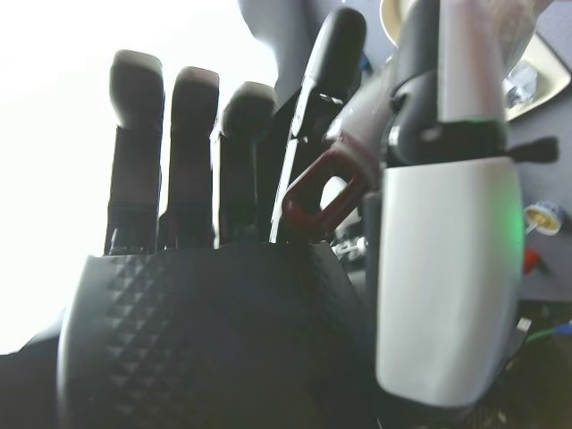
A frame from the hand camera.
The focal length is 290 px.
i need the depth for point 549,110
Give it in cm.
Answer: 24.6
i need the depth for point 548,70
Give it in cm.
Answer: 21.6
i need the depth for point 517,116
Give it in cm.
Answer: 28.0
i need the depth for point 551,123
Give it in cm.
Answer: 25.3
